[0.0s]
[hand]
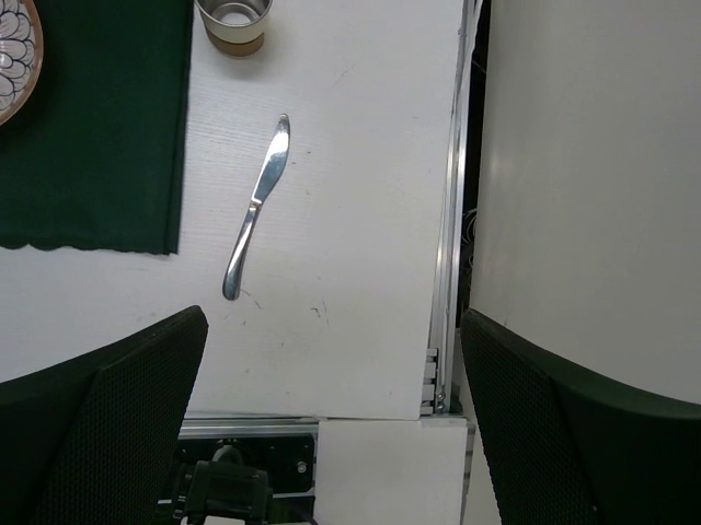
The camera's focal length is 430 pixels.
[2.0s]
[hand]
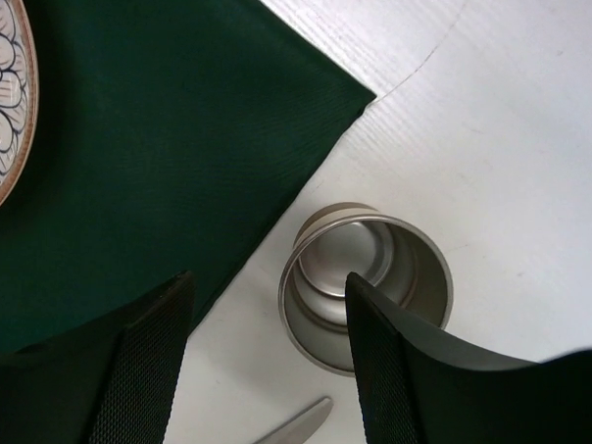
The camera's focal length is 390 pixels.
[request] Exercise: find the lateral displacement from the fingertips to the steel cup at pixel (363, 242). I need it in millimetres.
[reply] 56mm to the right
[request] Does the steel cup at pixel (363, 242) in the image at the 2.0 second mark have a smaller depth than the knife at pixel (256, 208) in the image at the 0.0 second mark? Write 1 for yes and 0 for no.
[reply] 1
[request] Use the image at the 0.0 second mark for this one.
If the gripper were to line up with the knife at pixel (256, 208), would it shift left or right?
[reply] Left
